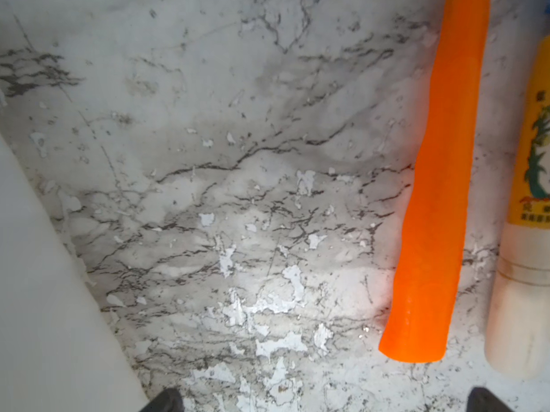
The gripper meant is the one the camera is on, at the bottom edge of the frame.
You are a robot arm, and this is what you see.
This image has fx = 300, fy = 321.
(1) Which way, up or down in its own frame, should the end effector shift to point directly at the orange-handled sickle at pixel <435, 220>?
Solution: The gripper should go up.
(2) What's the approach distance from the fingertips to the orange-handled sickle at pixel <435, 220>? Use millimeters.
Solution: About 49 millimeters, forward only.
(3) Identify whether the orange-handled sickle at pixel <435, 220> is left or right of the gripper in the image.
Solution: Right for the orange-handled sickle at pixel <435, 220>.
